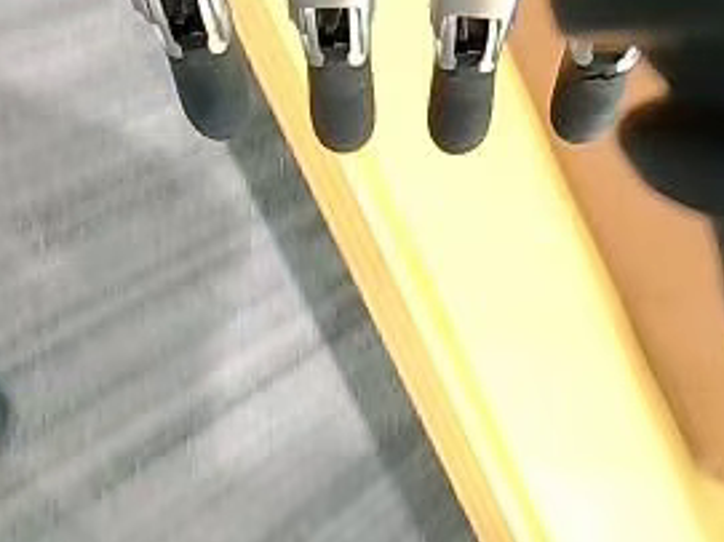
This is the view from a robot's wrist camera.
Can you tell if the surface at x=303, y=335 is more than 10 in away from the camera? yes
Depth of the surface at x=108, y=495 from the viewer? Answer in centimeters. 55.6 cm or so.
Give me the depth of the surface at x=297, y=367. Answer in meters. The depth is 0.630 m.
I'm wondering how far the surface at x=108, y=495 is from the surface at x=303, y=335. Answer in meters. It's about 0.179 m.
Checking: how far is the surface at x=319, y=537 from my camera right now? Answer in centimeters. Maybe 62.6 cm.
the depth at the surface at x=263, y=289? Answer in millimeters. 623 mm or so.
